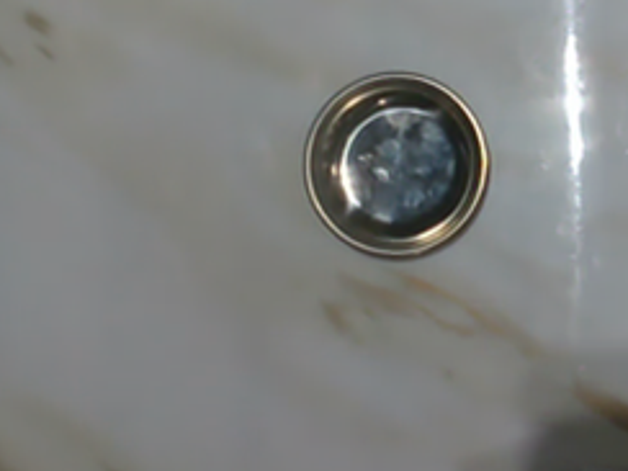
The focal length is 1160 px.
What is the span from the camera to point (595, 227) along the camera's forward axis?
380mm

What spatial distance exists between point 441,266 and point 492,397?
0.047 m

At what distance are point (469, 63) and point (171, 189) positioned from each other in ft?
0.363

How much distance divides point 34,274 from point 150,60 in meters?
0.083

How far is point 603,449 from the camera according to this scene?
380 mm

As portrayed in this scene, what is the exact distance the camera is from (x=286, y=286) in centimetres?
40.4

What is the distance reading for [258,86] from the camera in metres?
0.407

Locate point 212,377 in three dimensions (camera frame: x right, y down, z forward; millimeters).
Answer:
(-33, 47, 410)

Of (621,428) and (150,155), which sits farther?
(150,155)

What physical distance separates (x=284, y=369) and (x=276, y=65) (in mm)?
103

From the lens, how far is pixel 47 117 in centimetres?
42.4

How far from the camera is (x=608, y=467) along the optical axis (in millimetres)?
379

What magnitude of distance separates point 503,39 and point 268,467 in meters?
0.164

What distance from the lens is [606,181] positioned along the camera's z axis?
0.380 metres

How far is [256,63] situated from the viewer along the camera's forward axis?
1.336ft

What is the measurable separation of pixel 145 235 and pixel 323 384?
79 mm

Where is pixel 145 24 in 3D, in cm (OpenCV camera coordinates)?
(-5.7, -7.3, 41.6)

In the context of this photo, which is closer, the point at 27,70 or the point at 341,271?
the point at 341,271

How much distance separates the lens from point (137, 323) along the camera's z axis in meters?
0.416

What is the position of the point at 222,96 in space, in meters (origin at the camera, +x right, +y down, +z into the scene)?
(-0.031, -0.048, 0.410)
